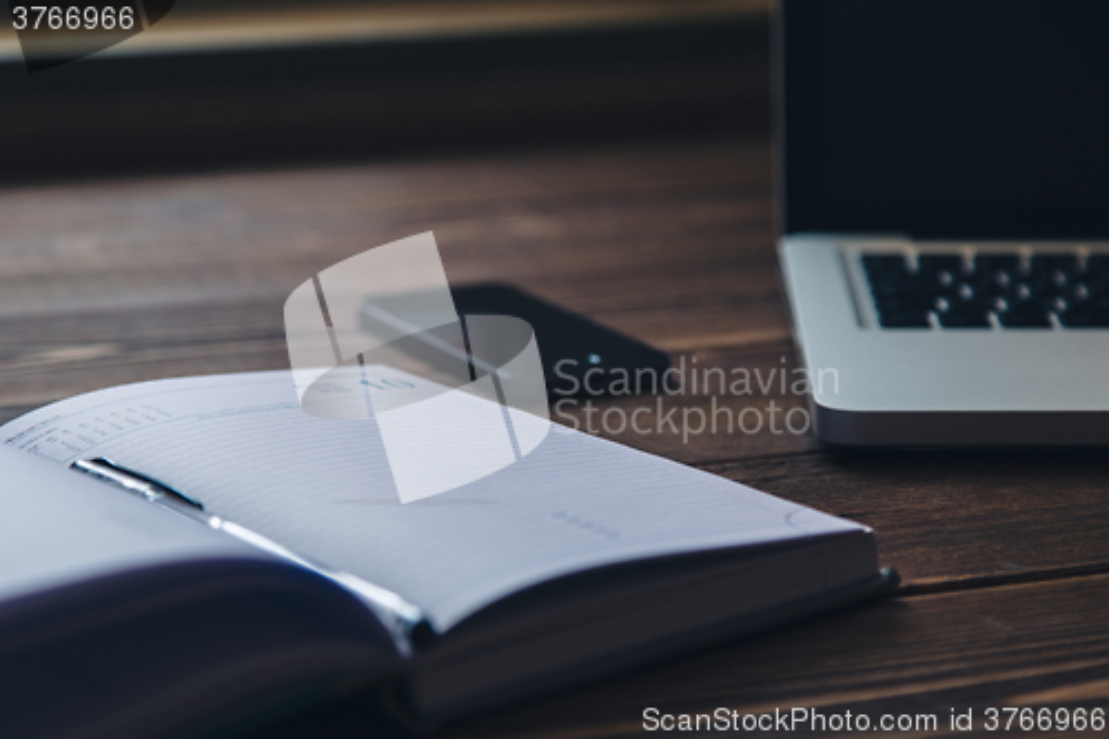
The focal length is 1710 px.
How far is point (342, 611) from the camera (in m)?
0.38
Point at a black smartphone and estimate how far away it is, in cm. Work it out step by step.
Pixel: (571, 345)
Edge pixels: (451, 289), (662, 387)
Apparent size = sqrt((662 - 451)**2 + (387 - 289)**2) = 233 px
Actual size ~ 8.3 cm
Depth = focal length * actual size / apparent size = 1710 * 8.3 / 233 = 60.9 cm
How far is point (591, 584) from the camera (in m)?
0.39
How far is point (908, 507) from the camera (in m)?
0.49
